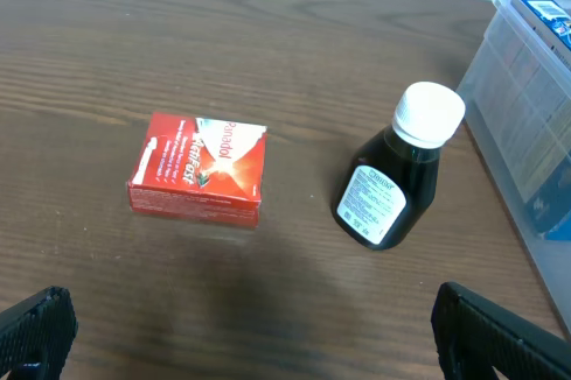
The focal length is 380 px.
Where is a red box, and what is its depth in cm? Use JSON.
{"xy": [196, 181], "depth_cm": 24.3}
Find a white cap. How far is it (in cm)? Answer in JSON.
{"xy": [430, 112], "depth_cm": 18.3}
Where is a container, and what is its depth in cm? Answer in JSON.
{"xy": [538, 115], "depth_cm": 28.1}
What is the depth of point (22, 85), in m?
0.336
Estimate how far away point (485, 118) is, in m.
0.345
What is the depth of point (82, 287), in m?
0.221
